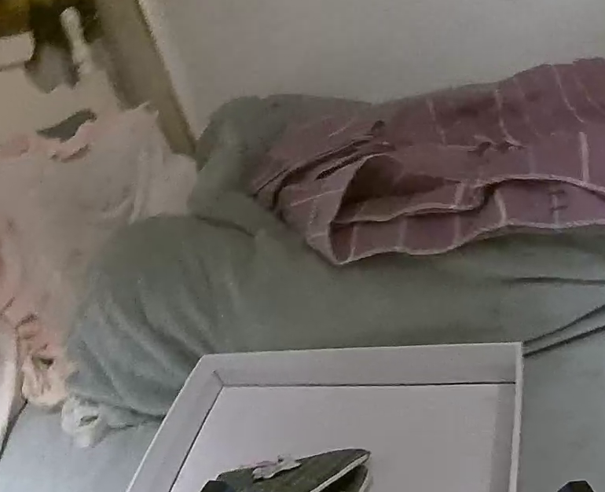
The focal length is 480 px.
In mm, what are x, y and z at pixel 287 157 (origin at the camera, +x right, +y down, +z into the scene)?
(-26, -137, 738)

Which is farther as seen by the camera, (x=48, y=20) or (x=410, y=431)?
(x=48, y=20)

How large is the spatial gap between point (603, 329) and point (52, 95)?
46.80 inches

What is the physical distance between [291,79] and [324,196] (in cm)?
82.7

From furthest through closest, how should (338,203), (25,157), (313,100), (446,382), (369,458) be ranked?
(313,100)
(25,157)
(338,203)
(446,382)
(369,458)

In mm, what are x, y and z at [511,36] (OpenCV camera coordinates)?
(433, -497, 944)

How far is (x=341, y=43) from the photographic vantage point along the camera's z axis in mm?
1071

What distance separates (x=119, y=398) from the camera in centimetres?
45.5

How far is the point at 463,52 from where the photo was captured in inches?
39.05

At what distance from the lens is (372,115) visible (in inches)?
32.63

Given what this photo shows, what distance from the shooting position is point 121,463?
41.8 cm

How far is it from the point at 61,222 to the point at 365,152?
0.540m

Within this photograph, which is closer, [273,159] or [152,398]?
[152,398]

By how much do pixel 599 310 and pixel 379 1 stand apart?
926 mm

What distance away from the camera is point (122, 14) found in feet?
3.816

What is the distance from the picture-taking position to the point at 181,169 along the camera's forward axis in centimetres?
113.6

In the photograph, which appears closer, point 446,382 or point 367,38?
point 446,382

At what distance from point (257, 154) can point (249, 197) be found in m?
0.110

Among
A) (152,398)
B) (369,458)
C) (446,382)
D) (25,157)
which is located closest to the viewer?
(369,458)

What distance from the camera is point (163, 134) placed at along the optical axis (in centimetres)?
123.4

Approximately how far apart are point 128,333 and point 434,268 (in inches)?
11.37

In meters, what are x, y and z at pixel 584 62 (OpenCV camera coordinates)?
(0.507, -0.387, 0.769)

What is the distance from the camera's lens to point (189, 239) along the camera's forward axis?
48.6 centimetres
